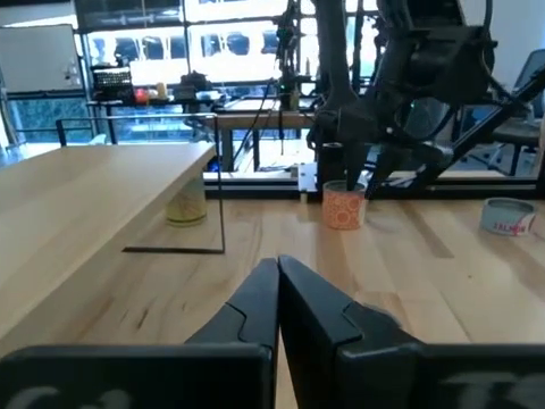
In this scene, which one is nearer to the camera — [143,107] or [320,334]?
[320,334]

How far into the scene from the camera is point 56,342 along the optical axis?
0.318m

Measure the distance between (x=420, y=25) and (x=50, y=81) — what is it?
406.1 centimetres

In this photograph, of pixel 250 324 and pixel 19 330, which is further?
pixel 19 330

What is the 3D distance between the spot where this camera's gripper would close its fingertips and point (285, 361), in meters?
0.224

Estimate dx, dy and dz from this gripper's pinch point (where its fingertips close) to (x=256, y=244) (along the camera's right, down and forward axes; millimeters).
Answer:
(-24, 35, 397)

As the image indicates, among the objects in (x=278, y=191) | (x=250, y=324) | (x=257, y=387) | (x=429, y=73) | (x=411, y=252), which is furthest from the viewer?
(x=278, y=191)

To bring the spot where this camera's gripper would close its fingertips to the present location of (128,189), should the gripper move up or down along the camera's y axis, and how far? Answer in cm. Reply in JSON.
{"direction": "up", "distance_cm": 3.2}

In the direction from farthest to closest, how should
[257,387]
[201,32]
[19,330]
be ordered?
1. [201,32]
2. [19,330]
3. [257,387]

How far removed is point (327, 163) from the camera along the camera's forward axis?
65.5 centimetres

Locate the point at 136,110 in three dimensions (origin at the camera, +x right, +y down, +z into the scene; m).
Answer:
(-1.354, -0.933, 3.561)

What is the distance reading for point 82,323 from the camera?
34.4cm

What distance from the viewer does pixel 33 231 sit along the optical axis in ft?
0.637

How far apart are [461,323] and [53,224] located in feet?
1.154

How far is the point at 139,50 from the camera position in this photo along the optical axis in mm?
3510

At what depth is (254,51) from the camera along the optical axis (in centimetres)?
348.3

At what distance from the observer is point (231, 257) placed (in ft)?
1.546

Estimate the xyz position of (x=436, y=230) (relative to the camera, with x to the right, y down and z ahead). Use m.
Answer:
(0.234, 0.037, 0.548)

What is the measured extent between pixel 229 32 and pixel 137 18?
90.9cm

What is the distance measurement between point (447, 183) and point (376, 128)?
298 millimetres

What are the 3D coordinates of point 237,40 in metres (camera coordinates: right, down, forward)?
(-0.333, -1.549, 3.462)

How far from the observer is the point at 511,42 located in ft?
11.720

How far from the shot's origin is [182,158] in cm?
35.6

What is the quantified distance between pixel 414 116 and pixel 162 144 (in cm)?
30.6

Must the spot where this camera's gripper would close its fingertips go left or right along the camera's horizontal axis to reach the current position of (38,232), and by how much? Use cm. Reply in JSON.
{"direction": "left", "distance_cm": 13.1}

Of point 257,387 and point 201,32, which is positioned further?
point 201,32

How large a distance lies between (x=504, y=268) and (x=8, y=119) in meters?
4.376
